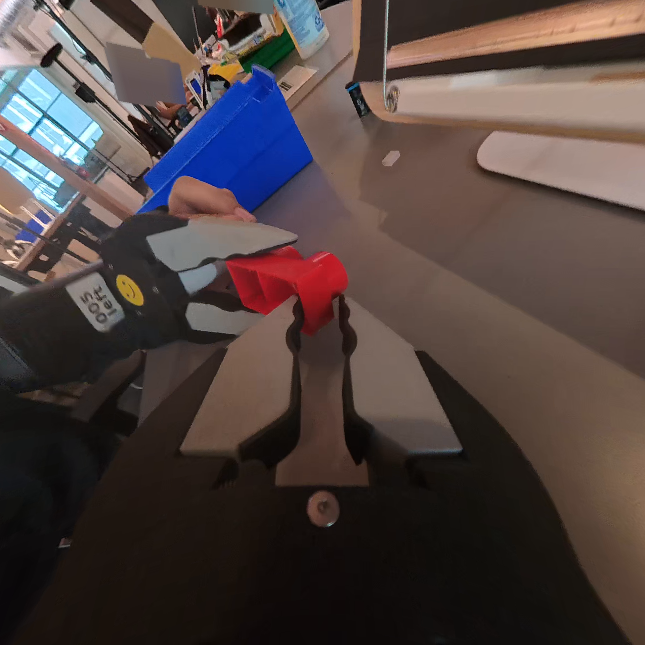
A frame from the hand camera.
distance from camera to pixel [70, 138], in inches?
187.5 inches

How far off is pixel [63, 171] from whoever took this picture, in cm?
388.5 centimeters

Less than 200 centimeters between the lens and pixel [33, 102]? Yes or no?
No

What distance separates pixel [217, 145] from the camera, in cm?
33.6 centimeters

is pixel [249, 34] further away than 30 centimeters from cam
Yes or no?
Yes

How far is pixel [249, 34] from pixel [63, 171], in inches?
190.9 inches

